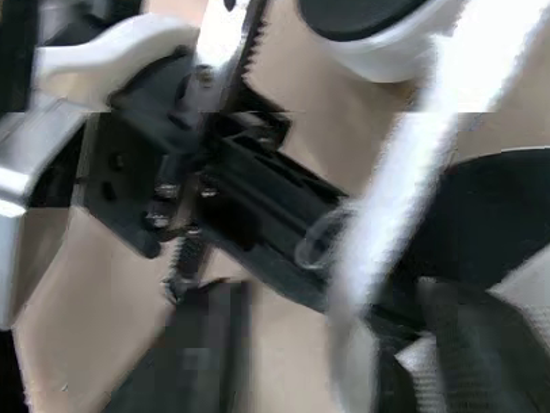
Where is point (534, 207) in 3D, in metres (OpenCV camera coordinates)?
(0.067, 0.000, 0.136)

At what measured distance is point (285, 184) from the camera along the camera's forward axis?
0.461ft

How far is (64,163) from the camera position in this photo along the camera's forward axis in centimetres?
12.2

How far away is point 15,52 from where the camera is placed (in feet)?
0.316

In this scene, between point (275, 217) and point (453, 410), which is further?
point (275, 217)

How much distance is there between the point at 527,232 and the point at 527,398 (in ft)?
0.273

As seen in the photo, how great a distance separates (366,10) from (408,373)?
0.102 m

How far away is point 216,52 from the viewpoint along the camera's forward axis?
0.408 feet

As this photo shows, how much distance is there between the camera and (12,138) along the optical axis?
0.106 m

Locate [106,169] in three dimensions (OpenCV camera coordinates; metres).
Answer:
(-0.044, -0.009, 0.143)

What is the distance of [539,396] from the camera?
0.061 metres

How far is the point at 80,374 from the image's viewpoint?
261 mm

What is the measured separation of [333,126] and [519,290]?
10.8cm

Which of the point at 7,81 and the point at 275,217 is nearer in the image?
the point at 7,81

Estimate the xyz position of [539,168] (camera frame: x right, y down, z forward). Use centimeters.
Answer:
(6.9, -1.0, 13.9)

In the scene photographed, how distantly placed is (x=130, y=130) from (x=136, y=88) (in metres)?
0.011

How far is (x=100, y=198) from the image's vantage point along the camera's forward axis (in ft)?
0.479

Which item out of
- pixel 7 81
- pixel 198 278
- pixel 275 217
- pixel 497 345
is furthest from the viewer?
pixel 198 278

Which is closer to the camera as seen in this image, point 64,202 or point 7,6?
point 7,6

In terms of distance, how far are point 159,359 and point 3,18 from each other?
6.4cm

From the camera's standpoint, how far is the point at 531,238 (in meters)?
0.133

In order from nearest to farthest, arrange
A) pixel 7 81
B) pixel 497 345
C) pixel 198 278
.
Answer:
1. pixel 497 345
2. pixel 7 81
3. pixel 198 278

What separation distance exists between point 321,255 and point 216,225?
3.2 centimetres
